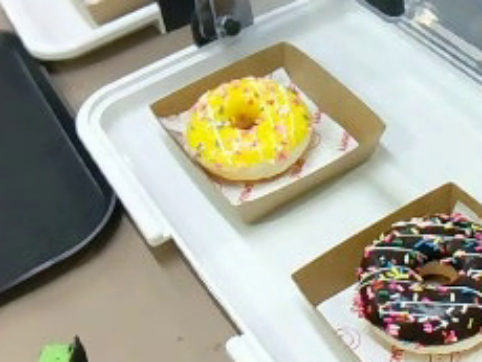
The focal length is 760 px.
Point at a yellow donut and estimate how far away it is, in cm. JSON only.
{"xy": [250, 126], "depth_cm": 55.9}
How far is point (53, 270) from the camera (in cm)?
50.2
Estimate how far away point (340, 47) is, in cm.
67.1
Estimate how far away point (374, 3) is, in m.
0.384
